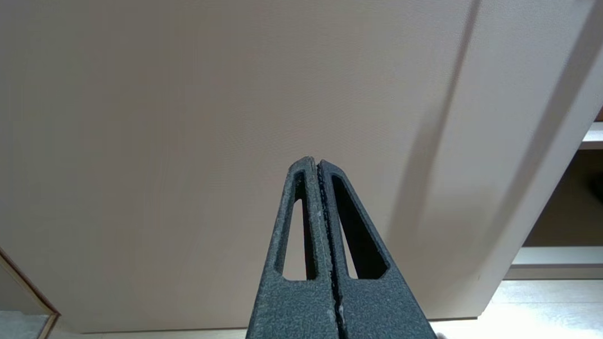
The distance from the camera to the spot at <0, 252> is 65.6 cm.
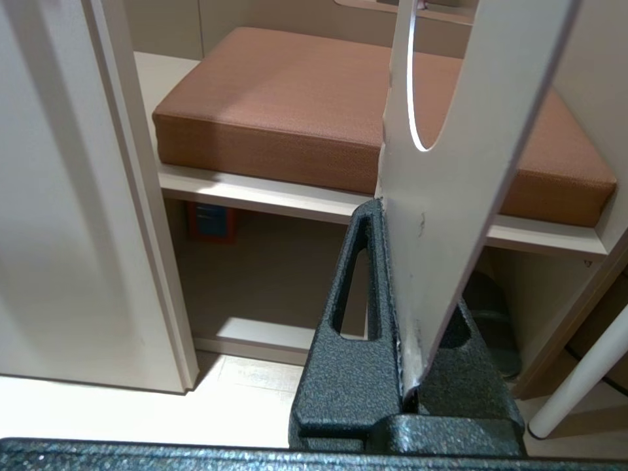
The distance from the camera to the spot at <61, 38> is 41.4 cm.
